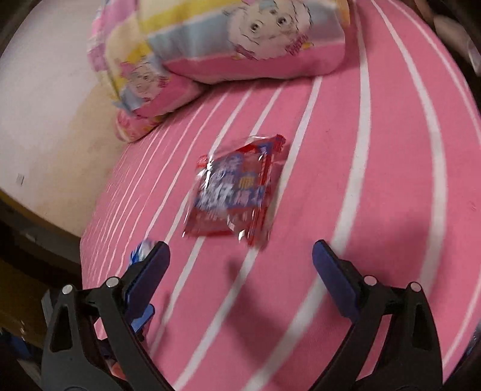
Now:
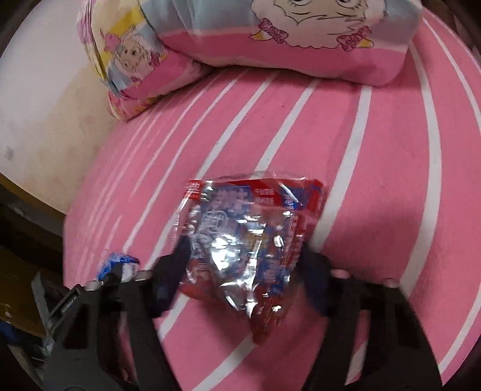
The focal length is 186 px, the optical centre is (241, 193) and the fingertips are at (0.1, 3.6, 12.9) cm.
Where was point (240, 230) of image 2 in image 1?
[235, 178]
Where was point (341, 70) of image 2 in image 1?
[296, 70]
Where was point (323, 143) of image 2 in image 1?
[287, 120]
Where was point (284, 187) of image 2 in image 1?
[260, 144]
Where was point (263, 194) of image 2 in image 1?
[249, 155]
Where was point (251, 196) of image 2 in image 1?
[242, 159]
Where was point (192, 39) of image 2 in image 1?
[190, 64]
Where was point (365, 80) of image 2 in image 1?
[316, 72]
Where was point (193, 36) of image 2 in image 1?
[191, 62]
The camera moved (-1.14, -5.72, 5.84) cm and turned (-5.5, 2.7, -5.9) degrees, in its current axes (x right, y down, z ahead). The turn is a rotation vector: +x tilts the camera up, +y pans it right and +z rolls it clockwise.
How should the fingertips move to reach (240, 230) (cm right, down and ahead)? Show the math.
In image 1: (235, 178)
Lens distortion: small
Corrected for the turn = (235, 178) rotated by (5.5, -2.7, 5.9) degrees = (229, 159)
Disparity in y = 159 - 230 = -71 px
Pixels from centre = 159 - 193 = -34 px
Depth = (focal length * move down - pixels from centre * move ahead) / disparity = (186 * (-5.72) - (-34) * 5.84) / (-71) = (-1063.92 - (-198.56)) / (-71) = -865.36 / (-71) = 12.2 cm
Right of the camera = (x - centre x) * depth / focal length = (240 - 241) * 12.2 / 186 = -0.1 cm
Down from the camera = (y - centre y) * depth / focal length = (230 - 193) * 12.2 / 186 = 2.4 cm
From the fingertips = (right, down, depth) - fingertips = (-0.1, 2.4, 12.2) - (0.1, 3.6, 12.9) = (-0.2, -1.2, -0.7) cm
Between the fingers? maybe
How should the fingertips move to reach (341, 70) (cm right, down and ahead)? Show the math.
In image 1: (296, 70)
Lens distortion: too large to triangulate
Estimated depth ≈ 12.3 cm
Right of the camera ≈ 9.1 cm
Down from the camera ≈ -11.2 cm
From the fingertips = (right, down, depth) - fingertips = (9.1, -11.2, 12.3) - (0.1, 3.6, 12.9) = (9.0, -14.8, -0.6) cm
Between the fingers? no
